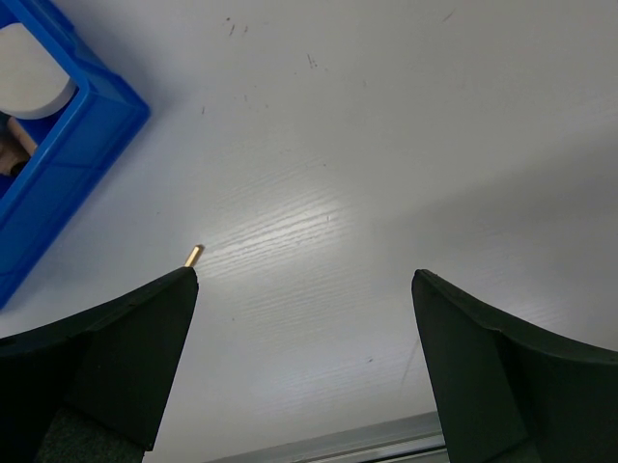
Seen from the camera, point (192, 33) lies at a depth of 37 centimeters.
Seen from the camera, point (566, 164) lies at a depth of 30 centimeters.
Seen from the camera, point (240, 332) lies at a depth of 38 centimeters.
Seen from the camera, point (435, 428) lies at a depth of 34 centimeters.
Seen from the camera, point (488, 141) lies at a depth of 31 centimeters.
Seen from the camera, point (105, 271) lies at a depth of 42 centimeters.
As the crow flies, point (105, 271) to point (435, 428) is 37 centimeters.
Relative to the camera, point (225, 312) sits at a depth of 38 centimeters.
